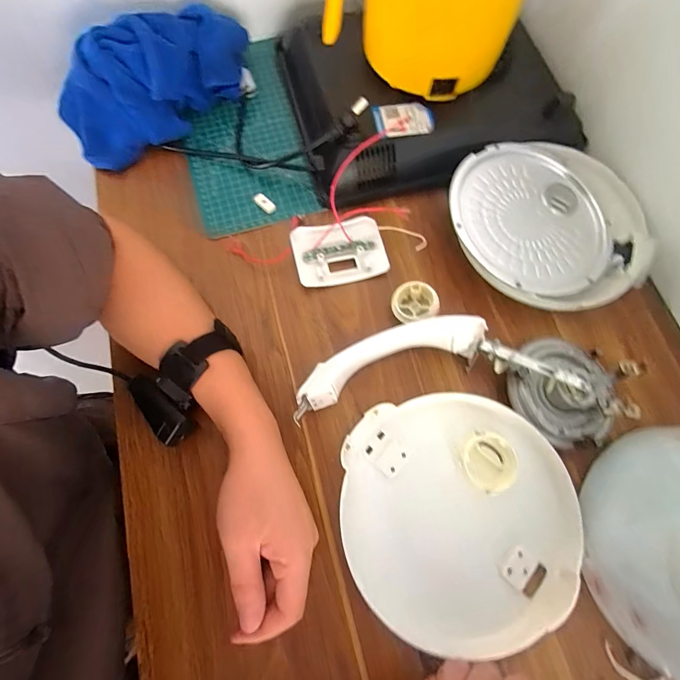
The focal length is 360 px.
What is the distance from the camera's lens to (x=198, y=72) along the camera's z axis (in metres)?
0.441

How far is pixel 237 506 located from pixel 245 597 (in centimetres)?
6.0

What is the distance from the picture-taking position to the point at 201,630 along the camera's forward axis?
1.016 ft

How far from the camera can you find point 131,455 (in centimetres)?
35.1

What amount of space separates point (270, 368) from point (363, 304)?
0.402ft

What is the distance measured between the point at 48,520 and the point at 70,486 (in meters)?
0.043

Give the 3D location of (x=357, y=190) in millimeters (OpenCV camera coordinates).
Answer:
(21, -179, 436)

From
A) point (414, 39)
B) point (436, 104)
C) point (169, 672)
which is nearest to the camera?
point (169, 672)

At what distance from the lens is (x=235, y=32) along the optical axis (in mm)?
457

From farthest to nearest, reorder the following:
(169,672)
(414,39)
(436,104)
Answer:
1. (436,104)
2. (414,39)
3. (169,672)

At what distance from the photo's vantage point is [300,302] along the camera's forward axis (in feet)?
1.315

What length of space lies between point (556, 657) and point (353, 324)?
14.04 inches

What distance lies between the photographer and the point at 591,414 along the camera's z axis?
360mm

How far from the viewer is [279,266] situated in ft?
1.328

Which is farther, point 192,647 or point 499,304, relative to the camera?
point 499,304

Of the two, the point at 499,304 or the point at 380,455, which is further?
the point at 499,304

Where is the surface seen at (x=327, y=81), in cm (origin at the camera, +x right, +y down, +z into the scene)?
(-1.5, -31.4, 44.1)

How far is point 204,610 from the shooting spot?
0.314 meters

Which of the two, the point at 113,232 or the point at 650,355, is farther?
the point at 650,355

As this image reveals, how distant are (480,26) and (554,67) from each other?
0.250 meters

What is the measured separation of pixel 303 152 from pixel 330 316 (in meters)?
0.190

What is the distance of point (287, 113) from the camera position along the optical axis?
474 mm

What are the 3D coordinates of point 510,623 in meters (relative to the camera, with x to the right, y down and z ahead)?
(0.143, 0.238, 0.306)
